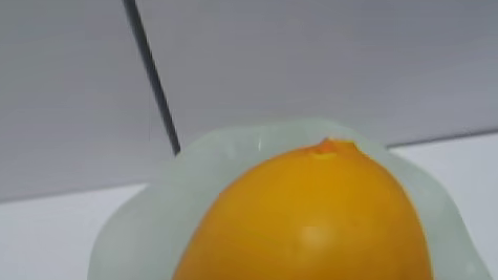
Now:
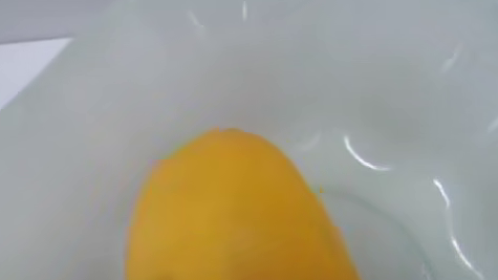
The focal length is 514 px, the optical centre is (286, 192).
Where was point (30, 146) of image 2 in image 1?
[133, 250]
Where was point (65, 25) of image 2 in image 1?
[136, 178]
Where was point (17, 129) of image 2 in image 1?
[127, 242]
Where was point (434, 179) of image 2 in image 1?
hidden
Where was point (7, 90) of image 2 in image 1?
[102, 216]
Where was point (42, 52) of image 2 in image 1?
[121, 193]
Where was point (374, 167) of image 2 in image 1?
hidden
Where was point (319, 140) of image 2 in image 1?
hidden
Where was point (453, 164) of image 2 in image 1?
hidden
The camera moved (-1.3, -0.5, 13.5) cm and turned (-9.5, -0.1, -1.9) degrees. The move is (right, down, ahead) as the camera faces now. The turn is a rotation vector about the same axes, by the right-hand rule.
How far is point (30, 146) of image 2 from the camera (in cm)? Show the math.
In image 1: (133, 250)
Lens distortion: small
Without the rotation = (133, 250) rotated by (9.5, 0.1, 1.9) degrees = (134, 159)
Shift in x = 134 − 30 = 104 px
Pixels from centre = 134 − 286 = -152 px
Depth = (focal length × move right − pixels from centre × move ahead) ÷ shift = (514 × (-1.3) − (-152) × 13.5) ÷ 104 = (-668.2 − (-2052)) ÷ 104 = 1383.8 ÷ 104 = 13.3 cm
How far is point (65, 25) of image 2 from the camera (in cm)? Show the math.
In image 1: (136, 178)
Lens distortion: small
Without the rotation = (136, 178) rotated by (9.5, 0.1, 1.9) degrees = (136, 86)
Shift in x = 136 − 65 = 71 px
Pixels from centre = 136 − 286 = -150 px
Depth = (focal length × move right − pixels from centre × move ahead) ÷ shift = (514 × (-1.3) − (-150) × 13.5) ÷ 71 = (-668.2 − (-2025)) ÷ 71 = 1356.8 ÷ 71 = 19.1 cm
